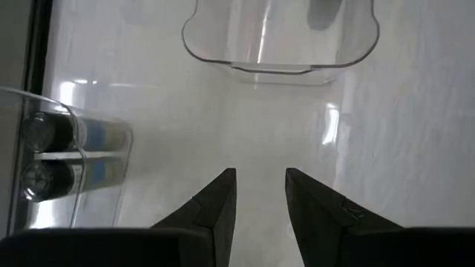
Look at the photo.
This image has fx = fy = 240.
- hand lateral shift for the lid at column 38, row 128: left: 8.6 in
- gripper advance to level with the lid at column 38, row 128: 5.4 in
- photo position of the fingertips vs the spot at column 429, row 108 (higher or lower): lower
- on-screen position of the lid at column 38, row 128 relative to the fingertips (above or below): above
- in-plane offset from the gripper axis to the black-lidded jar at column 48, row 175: left: 8.1 in, down: 2.6 in
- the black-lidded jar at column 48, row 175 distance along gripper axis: 4.6 in
